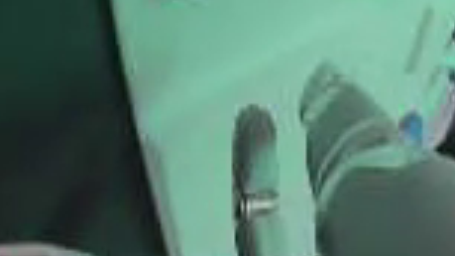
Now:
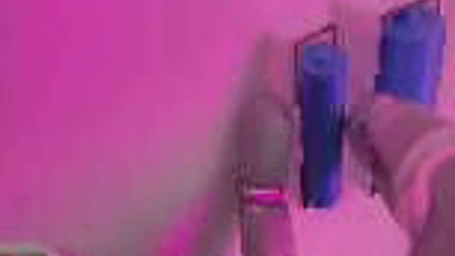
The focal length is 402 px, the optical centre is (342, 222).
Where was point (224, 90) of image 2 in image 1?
out of view
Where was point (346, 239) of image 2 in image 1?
[371, 12]
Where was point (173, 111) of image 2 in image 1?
out of view
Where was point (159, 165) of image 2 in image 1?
out of view
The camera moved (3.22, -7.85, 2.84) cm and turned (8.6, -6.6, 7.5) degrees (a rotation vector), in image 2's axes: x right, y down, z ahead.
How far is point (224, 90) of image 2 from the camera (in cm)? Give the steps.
Same point in image 1: out of view, so can't triangulate
Depth: about 12.0 cm
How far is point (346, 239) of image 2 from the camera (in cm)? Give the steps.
Same point in image 1: (371, 12)
Lens distortion: too large to triangulate
Depth: about 21.8 cm
